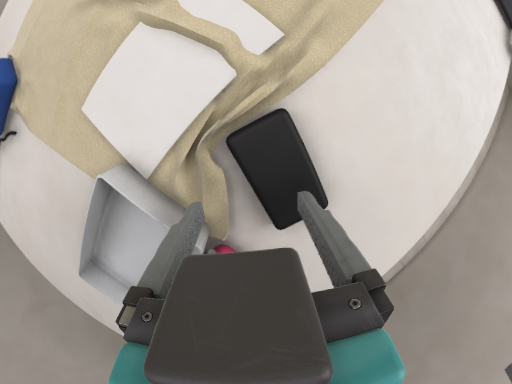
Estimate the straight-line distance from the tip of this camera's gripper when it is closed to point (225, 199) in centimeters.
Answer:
6.0

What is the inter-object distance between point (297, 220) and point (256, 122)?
0.112 metres

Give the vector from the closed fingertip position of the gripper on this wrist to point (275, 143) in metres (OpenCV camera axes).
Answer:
(0.023, -0.057, 0.013)

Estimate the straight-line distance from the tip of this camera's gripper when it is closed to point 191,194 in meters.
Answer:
0.088

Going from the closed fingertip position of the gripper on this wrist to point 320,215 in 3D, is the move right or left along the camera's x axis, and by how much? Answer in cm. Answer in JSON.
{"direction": "right", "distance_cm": 4.6}

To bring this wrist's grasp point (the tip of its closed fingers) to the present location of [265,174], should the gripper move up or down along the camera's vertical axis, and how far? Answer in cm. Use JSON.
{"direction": "up", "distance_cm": 2.9}

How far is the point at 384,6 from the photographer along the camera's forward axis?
135 millimetres

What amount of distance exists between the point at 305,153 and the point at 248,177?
0.061 meters

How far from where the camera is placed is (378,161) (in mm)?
215

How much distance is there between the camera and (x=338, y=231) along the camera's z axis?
0.104 metres

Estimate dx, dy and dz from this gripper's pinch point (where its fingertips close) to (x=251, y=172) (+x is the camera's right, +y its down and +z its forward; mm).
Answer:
(1, -30, 23)

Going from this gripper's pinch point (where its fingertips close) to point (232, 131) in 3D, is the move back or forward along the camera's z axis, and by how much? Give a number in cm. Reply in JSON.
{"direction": "forward", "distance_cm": 3.1}

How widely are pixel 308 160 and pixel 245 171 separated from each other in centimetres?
6.3

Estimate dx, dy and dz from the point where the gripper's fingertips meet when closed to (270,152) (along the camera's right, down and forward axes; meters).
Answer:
(0.019, -0.049, 0.017)

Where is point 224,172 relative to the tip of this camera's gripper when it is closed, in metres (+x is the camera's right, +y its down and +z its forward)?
(-0.030, -0.033, 0.047)

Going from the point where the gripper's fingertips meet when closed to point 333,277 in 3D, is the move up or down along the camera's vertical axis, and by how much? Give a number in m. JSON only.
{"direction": "down", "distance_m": 0.030}

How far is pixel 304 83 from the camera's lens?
0.182m

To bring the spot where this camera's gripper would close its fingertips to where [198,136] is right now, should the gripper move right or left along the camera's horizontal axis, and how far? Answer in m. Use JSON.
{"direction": "left", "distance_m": 0.055}

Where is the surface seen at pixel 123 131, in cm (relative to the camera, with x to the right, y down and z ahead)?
(-15.1, -6.9, 18.6)

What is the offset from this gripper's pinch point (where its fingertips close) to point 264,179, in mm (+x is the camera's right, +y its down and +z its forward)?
(13, -24, 26)
